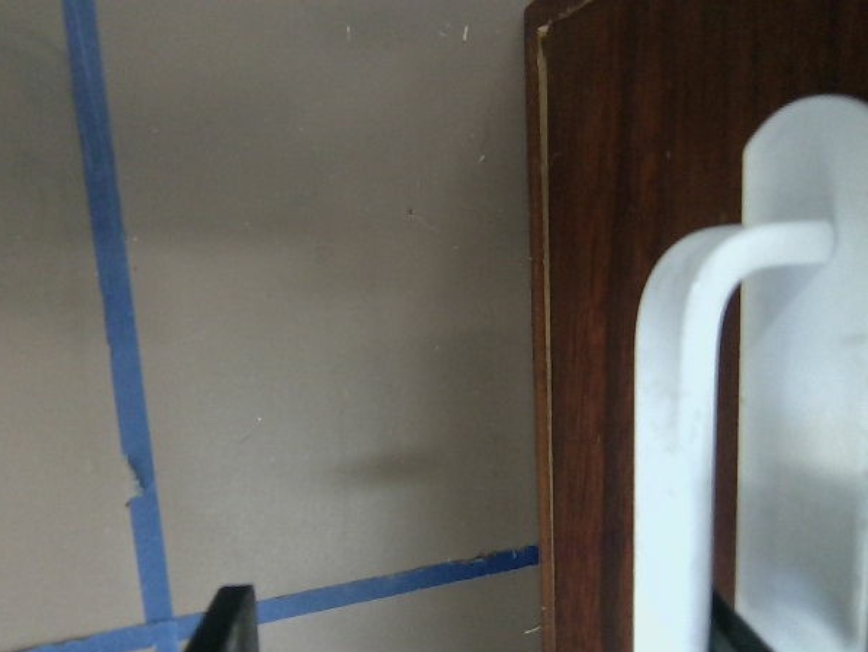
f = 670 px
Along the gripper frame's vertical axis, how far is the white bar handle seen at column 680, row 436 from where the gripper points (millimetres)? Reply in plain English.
Moving 45mm up aligns it.
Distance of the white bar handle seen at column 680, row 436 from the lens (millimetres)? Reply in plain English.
That's 128mm.
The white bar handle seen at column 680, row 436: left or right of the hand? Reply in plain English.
Easy: right.
